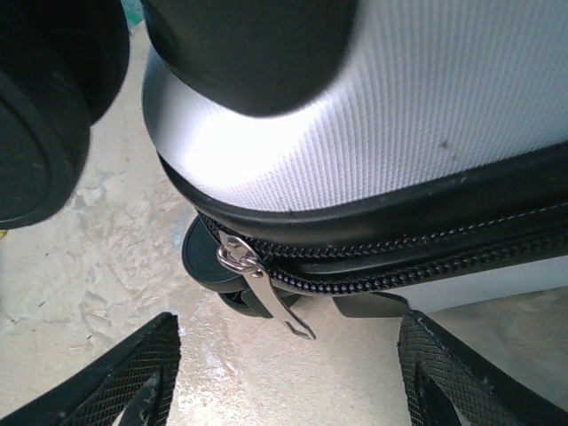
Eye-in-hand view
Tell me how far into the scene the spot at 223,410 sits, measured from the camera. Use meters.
0.177 meters.

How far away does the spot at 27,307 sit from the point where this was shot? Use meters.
0.269 meters.

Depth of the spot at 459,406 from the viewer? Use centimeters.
6.4 centimeters.

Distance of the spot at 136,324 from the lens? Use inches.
8.8 inches.

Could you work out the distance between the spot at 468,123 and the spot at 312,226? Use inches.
1.3 inches.

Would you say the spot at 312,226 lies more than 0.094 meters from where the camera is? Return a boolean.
False

